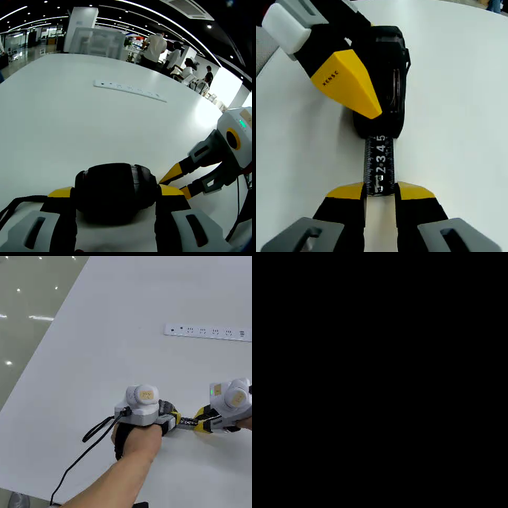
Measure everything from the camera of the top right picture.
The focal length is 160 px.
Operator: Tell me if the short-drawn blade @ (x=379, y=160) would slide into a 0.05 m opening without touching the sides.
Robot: Yes
